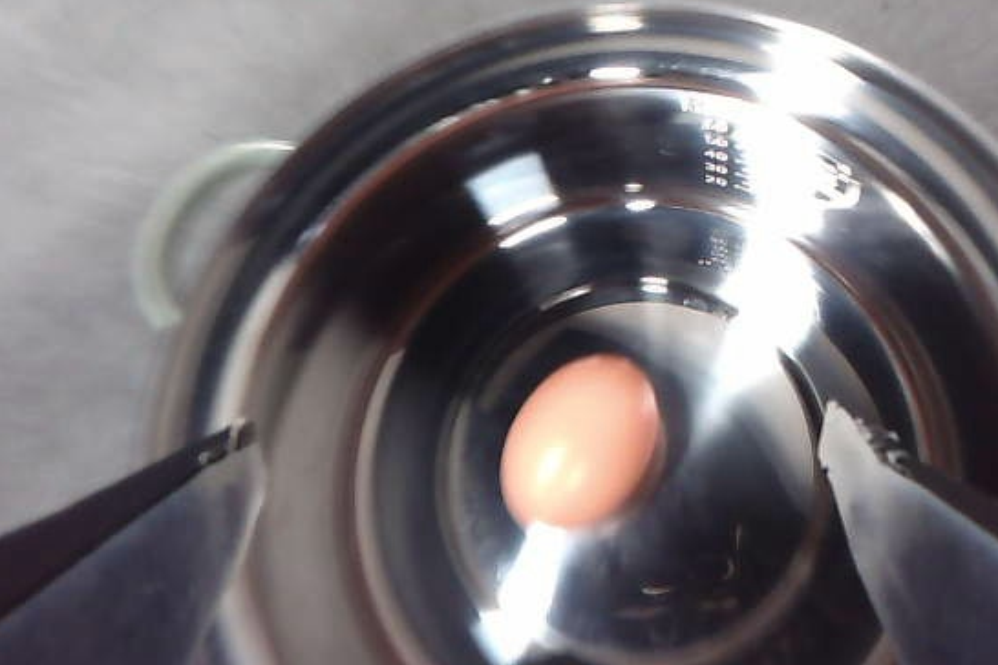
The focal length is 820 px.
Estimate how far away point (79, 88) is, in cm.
45.1
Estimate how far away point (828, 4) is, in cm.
38.6
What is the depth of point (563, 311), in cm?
31.2
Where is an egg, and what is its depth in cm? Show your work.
Position in the image: (583, 441)
Edges: (582, 358), (582, 530)
Apparent size = 530 − 358 = 172 px
Real size ≈ 5.2 cm
Distance from the camera = focal length × real size ÷ apparent size = 820 × 5.2 ÷ 172 = 24.8 cm
